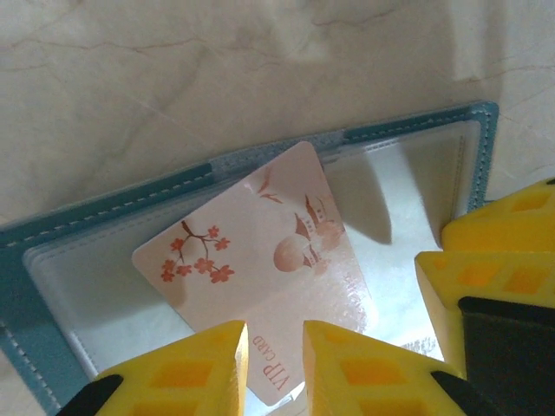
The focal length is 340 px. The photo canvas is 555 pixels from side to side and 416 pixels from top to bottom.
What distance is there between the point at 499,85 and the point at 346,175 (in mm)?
64

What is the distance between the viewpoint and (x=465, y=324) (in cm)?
8.1

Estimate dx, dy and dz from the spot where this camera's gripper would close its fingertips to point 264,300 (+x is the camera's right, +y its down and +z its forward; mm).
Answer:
(-3, -7, 14)

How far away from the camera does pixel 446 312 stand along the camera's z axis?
0.085 metres

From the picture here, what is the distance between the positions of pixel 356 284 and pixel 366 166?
0.142ft

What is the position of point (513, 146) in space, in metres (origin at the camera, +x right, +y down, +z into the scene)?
(0.093, -0.024, 0.129)

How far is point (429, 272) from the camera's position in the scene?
0.336ft

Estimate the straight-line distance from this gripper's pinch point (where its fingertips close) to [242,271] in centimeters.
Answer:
2.1

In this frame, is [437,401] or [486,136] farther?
[486,136]

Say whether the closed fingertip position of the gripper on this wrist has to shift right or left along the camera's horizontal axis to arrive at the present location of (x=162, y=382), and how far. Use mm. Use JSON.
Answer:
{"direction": "left", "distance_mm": 22}

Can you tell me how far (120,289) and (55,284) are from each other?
0.015 meters

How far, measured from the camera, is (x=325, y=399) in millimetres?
61

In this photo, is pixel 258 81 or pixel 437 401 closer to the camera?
pixel 437 401

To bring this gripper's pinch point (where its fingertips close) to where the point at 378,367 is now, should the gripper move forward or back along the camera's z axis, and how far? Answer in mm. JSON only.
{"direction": "back", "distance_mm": 23}

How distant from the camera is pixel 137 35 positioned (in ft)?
0.259

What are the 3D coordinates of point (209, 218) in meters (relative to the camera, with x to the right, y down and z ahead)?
(-0.017, 0.003, 0.090)

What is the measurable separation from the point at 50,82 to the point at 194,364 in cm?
7.1

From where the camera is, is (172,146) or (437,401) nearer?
(437,401)

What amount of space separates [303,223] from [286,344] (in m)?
0.046

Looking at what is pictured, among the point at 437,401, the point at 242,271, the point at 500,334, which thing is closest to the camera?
the point at 437,401

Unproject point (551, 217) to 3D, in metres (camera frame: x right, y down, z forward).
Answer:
(0.079, 0.002, 0.096)

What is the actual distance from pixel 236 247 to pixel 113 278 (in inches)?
1.32

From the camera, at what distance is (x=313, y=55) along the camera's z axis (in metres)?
0.092

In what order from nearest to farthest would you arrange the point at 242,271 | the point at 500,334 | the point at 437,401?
1. the point at 437,401
2. the point at 500,334
3. the point at 242,271

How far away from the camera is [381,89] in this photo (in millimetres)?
103

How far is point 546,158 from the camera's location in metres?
0.137

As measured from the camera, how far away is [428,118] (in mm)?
109
